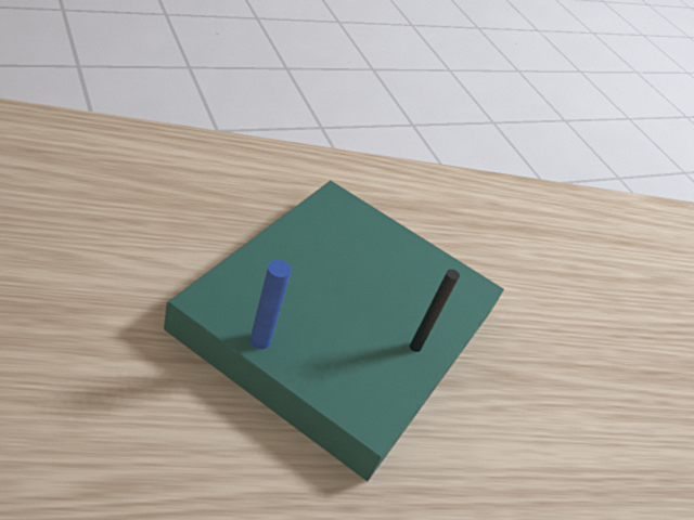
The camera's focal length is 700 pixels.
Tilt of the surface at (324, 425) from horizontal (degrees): 89°
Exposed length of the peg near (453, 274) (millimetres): 40 millimeters
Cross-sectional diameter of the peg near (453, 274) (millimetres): 5 millimeters
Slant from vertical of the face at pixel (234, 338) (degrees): 90°
